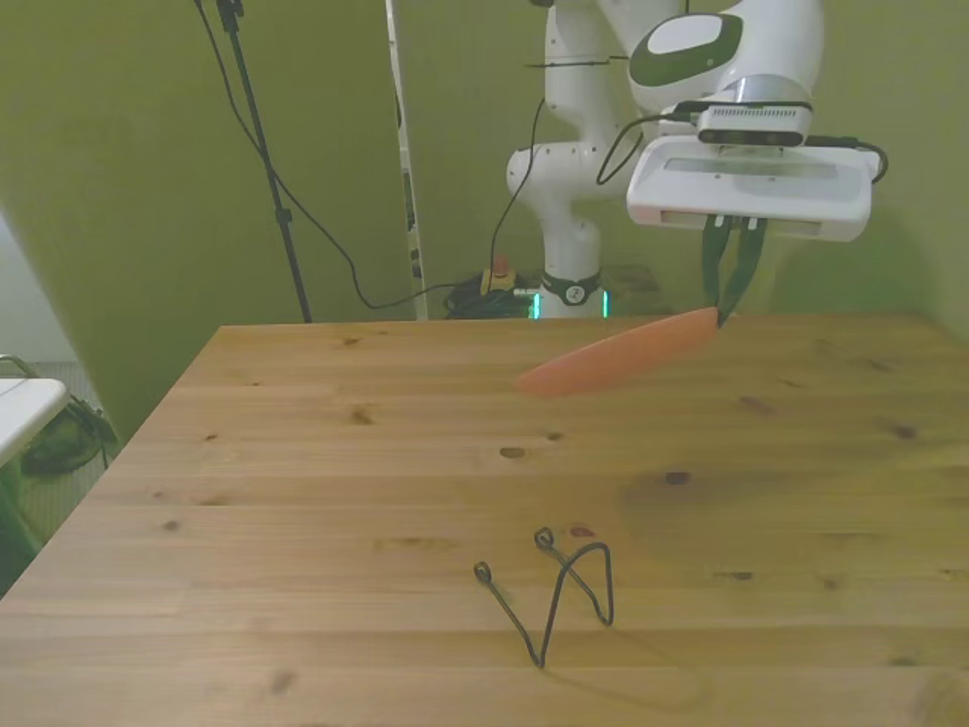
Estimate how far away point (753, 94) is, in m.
0.505
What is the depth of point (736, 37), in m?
0.534
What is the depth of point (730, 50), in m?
0.532
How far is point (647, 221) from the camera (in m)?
0.556
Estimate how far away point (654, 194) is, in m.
0.530
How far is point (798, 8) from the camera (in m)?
0.525
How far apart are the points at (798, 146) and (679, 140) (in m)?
0.099
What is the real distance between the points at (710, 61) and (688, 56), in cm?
2.1
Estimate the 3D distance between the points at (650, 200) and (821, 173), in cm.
13.8
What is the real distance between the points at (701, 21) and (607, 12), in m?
0.211
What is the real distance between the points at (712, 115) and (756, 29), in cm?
9.4
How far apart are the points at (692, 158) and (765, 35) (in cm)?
12.2
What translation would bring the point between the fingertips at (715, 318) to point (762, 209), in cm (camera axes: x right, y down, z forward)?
4.0, -9.2, 0.2
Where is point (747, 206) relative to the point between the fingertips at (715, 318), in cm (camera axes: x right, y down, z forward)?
3.0, -9.6, 0.8
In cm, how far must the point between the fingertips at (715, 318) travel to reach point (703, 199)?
10.9
